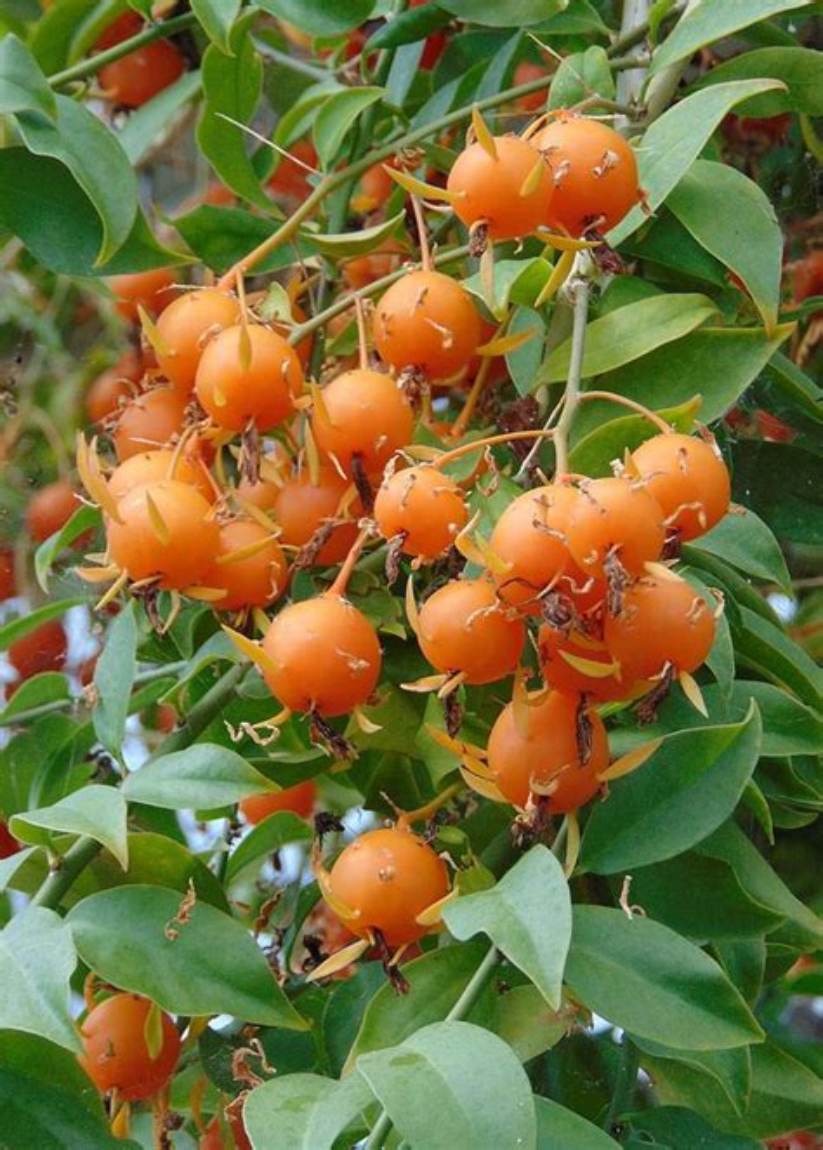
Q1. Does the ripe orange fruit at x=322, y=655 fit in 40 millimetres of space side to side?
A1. yes

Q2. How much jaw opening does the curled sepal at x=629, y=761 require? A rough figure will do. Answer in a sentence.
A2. The curled sepal at x=629, y=761 is approximately 3 millimetres in width.

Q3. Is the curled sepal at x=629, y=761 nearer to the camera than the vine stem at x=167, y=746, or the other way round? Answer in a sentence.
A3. In the comparison between the vine stem at x=167, y=746 and the curled sepal at x=629, y=761, the closer to the camera is the curled sepal.

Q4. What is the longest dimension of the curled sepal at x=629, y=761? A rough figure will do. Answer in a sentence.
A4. The actual length of the curled sepal at x=629, y=761 is close to 11 millimetres.

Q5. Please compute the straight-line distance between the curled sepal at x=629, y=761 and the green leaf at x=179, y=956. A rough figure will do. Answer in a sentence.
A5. The Euclidean distance from the curled sepal at x=629, y=761 to the green leaf at x=179, y=956 measures 80 millimetres.

